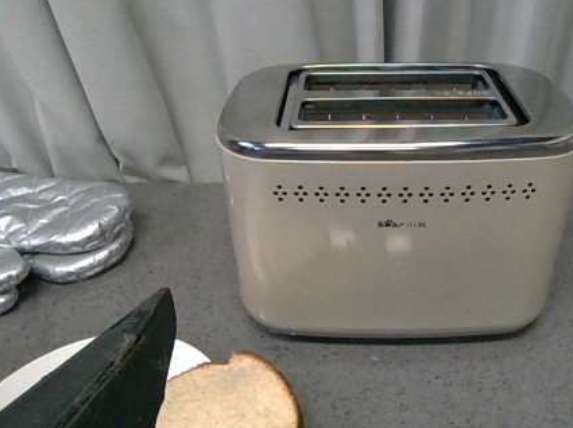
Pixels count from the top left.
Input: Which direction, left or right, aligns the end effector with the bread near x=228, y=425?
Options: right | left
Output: left
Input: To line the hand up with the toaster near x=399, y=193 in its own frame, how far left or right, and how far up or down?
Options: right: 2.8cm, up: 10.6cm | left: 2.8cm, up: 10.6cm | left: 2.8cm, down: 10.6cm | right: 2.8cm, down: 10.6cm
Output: right: 2.8cm, down: 10.6cm
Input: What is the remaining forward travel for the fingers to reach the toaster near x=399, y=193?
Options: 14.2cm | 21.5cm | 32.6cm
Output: 21.5cm
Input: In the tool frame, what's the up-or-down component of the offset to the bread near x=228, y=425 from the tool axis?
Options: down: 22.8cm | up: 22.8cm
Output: down: 22.8cm
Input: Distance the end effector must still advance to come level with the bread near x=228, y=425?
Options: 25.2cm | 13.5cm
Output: 13.5cm
